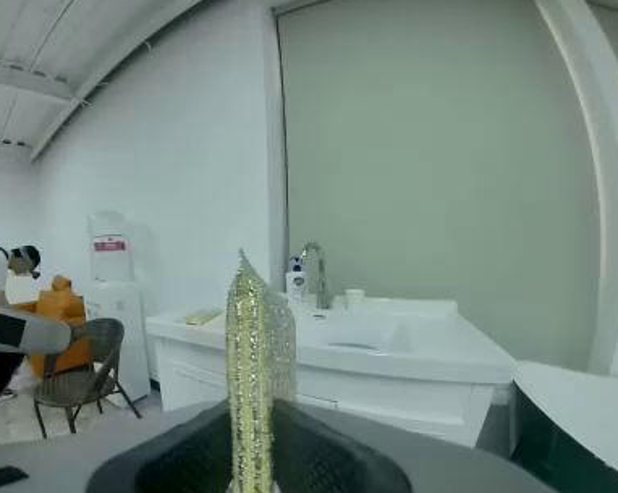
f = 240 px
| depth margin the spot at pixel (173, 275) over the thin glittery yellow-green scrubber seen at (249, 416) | 1.184 m. |
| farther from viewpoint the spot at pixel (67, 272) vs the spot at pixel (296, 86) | The spot at pixel (67, 272). |
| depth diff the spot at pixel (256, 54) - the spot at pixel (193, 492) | 1.071 m. |
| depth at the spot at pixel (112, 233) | 1.211 m. |
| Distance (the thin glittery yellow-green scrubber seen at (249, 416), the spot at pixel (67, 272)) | 2.913 m. |
